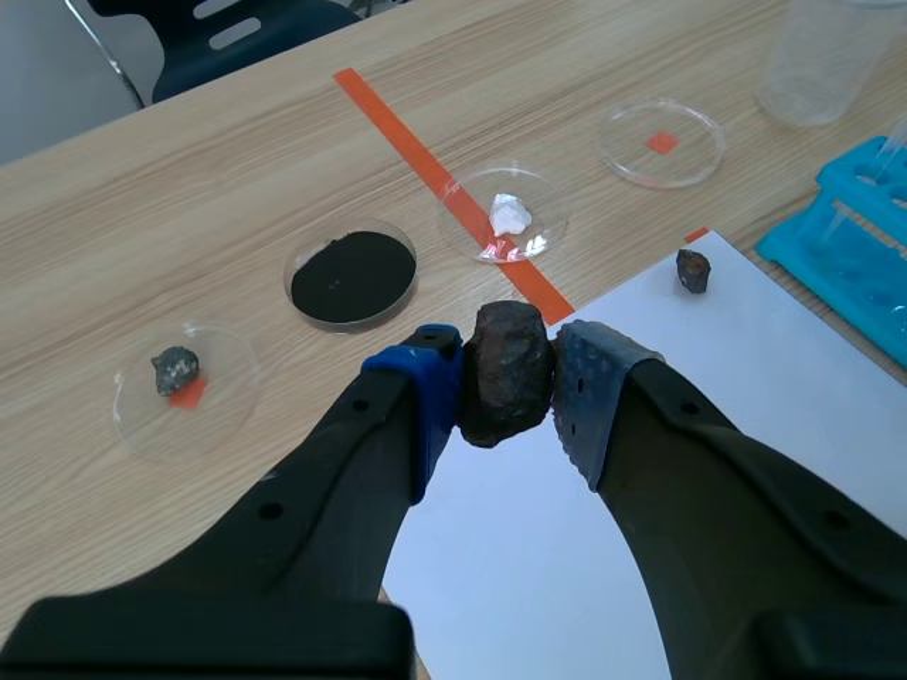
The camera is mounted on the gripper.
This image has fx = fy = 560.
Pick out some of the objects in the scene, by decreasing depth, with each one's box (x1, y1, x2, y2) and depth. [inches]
1. dark chair: [88, 0, 360, 102]; 41.0 in
2. clear petri dish: [602, 99, 726, 188]; 16.6 in
3. clear petri dish: [438, 160, 570, 264]; 15.6 in
4. clear plastic cup: [757, 0, 907, 126]; 15.0 in
5. white crumpled piece: [489, 194, 533, 237]; 14.8 in
6. petri dish with black powder: [285, 218, 417, 333]; 14.6 in
7. orange tape strip: [334, 68, 574, 324]; 14.4 in
8. blue test tube rack: [757, 137, 907, 367]; 13.4 in
9. clear petri dish: [113, 322, 261, 463]; 12.8 in
10. gray rock: [152, 346, 200, 397]; 12.8 in
11. white paper sheet: [385, 234, 907, 680]; 10.8 in

